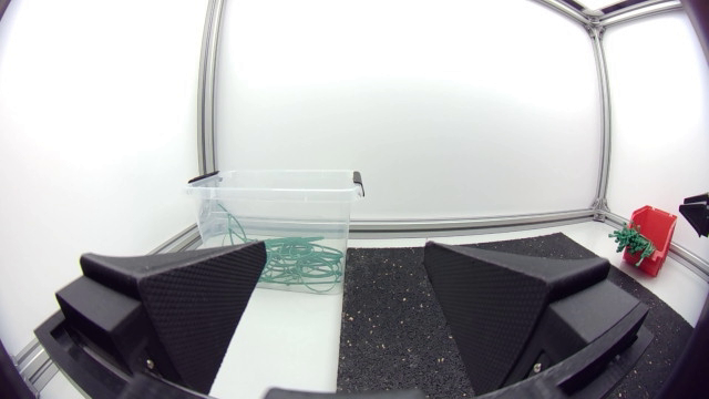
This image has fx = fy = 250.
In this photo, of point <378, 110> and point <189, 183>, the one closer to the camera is point <189, 183>.
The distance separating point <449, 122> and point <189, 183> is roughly 60 cm.
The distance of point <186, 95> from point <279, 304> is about 51 cm.
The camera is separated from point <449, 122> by 59 cm.
